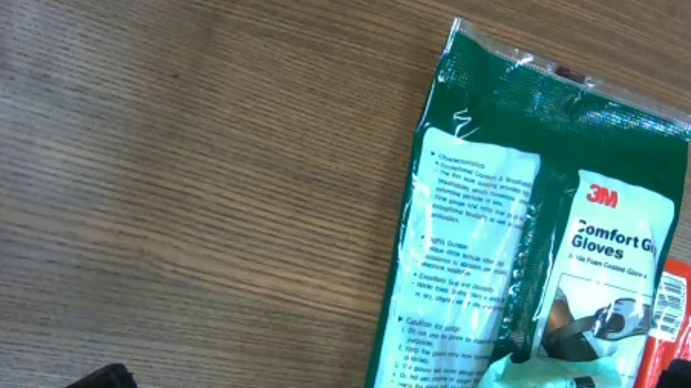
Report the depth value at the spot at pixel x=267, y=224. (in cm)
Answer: 20.1 centimetres, roughly.
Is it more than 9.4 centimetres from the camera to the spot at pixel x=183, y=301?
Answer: Yep
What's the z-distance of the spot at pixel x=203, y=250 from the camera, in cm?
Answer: Estimated at 19.7 centimetres.
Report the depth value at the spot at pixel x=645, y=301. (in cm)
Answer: 21.0 centimetres.
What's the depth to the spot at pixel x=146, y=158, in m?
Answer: Somewhere near 0.195 metres.
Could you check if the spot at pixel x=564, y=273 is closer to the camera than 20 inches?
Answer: Yep
